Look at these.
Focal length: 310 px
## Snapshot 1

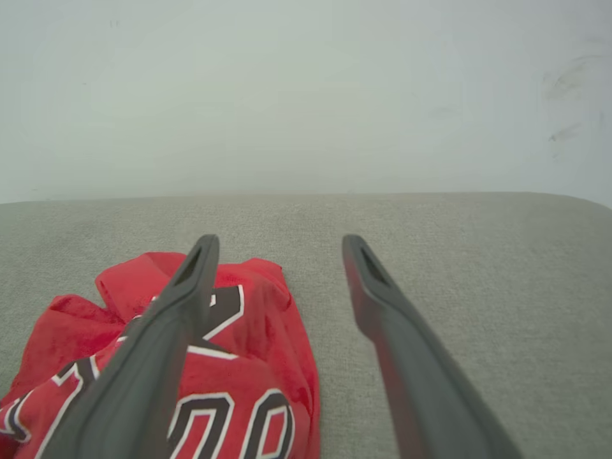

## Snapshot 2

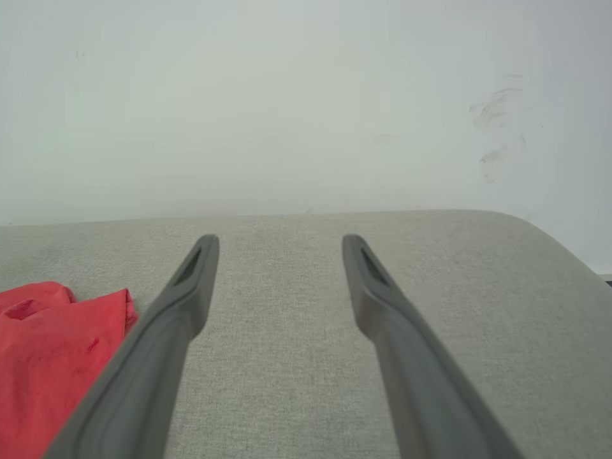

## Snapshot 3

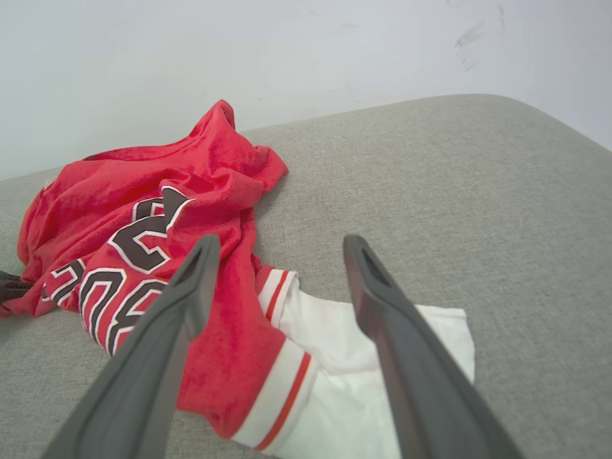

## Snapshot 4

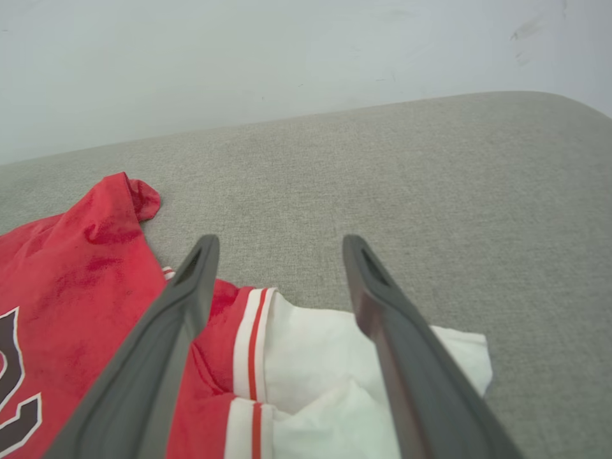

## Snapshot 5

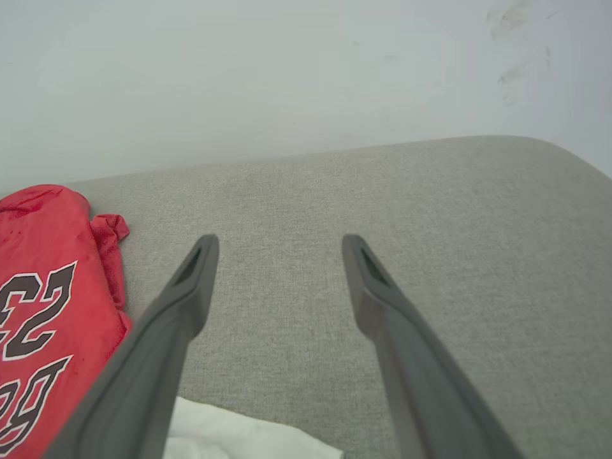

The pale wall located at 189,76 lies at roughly 20 in from the camera.
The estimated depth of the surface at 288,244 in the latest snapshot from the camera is 11 in.
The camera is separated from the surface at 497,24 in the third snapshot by 21 in.
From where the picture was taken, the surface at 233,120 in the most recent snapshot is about 22 in away.
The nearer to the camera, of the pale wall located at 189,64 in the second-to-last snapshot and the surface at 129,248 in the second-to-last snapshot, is the surface at 129,248 in the second-to-last snapshot.
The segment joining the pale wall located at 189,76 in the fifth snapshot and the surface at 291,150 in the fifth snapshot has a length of 9 in.
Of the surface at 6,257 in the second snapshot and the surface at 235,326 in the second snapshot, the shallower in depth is the surface at 235,326 in the second snapshot.
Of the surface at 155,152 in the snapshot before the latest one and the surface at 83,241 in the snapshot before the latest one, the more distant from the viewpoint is the surface at 155,152 in the snapshot before the latest one.
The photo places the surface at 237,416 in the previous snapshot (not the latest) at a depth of 5 in.
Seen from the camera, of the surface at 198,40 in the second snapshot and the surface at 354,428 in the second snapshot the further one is the surface at 198,40 in the second snapshot.
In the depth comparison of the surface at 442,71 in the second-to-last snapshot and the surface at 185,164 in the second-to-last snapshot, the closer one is the surface at 185,164 in the second-to-last snapshot.
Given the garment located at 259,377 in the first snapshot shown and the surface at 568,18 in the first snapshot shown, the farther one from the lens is the surface at 568,18 in the first snapshot shown.
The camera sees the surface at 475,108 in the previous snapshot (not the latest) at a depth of 15 in.
